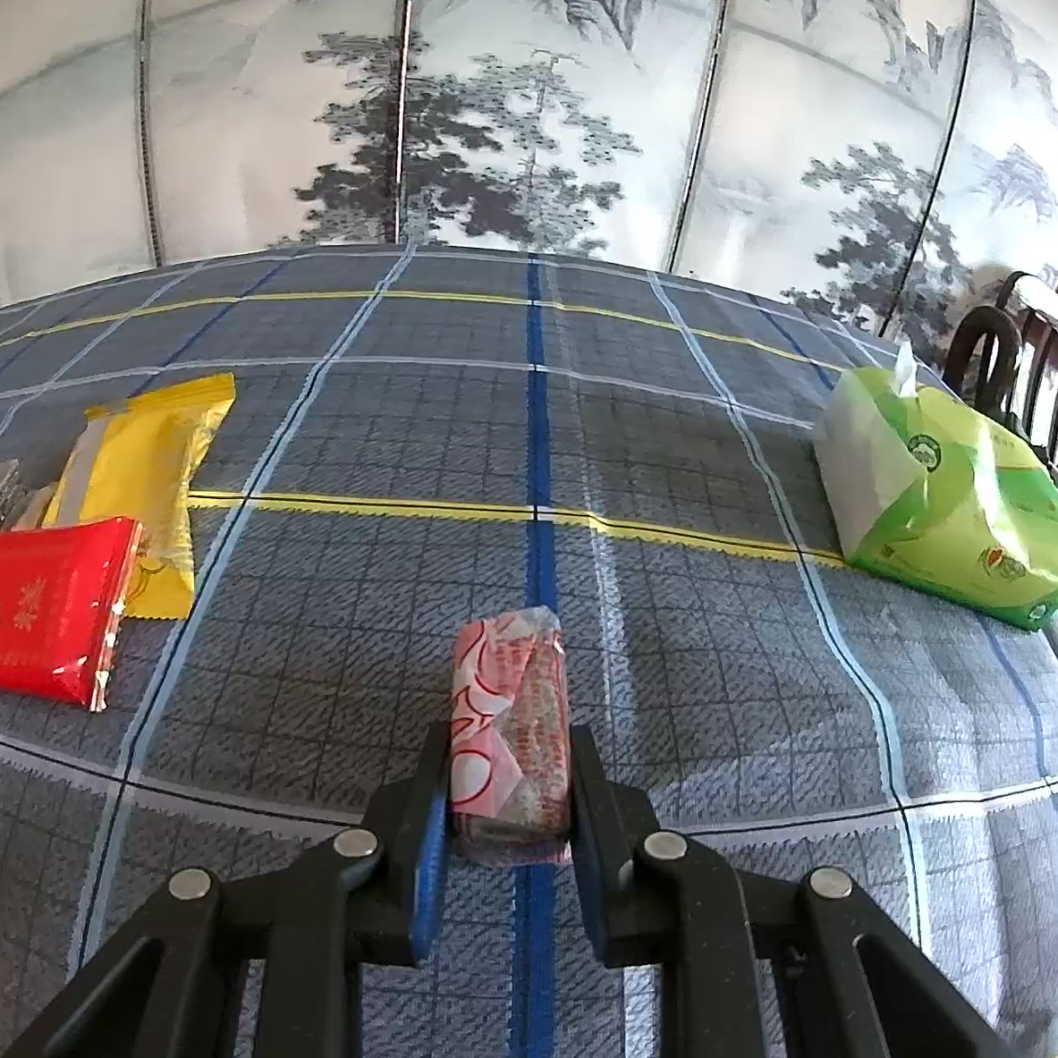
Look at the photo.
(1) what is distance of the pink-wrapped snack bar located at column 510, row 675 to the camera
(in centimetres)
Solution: The depth is 11.0 cm.
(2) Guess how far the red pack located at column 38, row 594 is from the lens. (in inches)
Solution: About 4.8 in.
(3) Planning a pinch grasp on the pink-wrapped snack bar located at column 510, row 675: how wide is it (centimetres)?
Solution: About 2.2 cm.
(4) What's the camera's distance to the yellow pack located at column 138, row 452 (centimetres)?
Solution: Roughly 15.8 cm.
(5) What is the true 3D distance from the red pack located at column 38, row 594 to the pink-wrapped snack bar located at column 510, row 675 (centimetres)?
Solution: Roughly 14.3 cm in a straight line.
